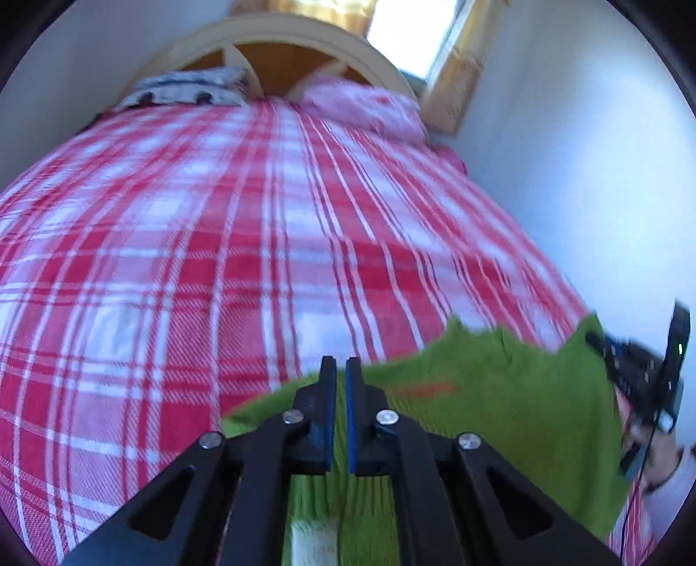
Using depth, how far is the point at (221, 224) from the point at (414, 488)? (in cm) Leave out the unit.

26.5

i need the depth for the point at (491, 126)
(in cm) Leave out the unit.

144.2

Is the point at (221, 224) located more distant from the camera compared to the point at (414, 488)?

yes

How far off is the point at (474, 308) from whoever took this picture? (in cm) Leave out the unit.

27.3

